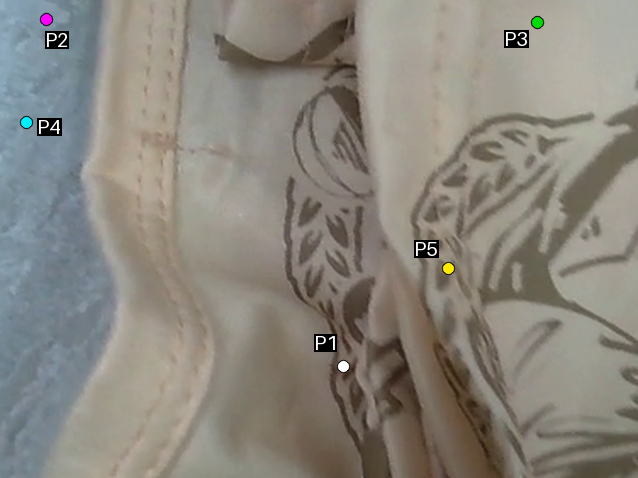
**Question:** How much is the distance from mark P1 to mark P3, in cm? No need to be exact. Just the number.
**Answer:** 6

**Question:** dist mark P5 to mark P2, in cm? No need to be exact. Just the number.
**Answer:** 7

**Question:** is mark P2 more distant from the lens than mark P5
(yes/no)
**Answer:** Yes.

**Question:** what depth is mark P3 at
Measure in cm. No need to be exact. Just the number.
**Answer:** 9

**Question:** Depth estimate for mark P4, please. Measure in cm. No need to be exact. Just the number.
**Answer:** 10

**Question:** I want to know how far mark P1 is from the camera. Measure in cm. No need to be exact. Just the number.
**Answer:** 10

